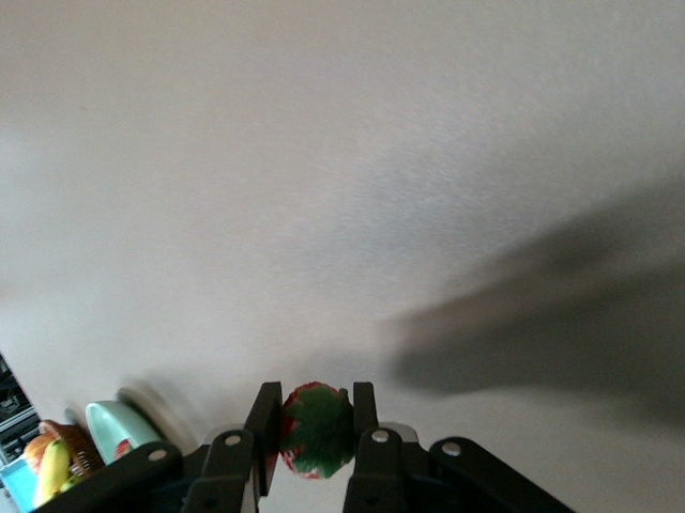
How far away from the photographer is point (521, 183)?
0.385ft

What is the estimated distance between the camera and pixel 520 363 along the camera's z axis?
0.14m

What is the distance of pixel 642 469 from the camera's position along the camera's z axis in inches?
4.95

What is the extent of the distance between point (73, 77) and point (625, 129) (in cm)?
29.1

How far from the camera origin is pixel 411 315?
16.0 cm

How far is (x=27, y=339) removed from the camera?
0.65m

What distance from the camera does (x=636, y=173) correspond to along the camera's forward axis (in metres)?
0.10

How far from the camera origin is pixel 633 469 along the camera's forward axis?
5.03 inches

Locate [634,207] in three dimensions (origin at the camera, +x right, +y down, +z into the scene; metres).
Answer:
(0.073, -0.013, 0.103)

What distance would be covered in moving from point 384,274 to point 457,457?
0.237 feet

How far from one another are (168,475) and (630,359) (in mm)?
130

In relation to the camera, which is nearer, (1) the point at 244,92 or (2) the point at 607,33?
(2) the point at 607,33

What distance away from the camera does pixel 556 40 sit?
100 mm

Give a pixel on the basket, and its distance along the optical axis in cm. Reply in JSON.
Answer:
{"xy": [81, 449], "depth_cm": 58.3}

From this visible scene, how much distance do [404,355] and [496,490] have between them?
0.08 m

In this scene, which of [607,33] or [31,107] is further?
[31,107]

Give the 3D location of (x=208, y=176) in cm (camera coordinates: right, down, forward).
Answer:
(-6.8, -4.1, 20.6)

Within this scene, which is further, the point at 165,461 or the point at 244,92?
the point at 244,92
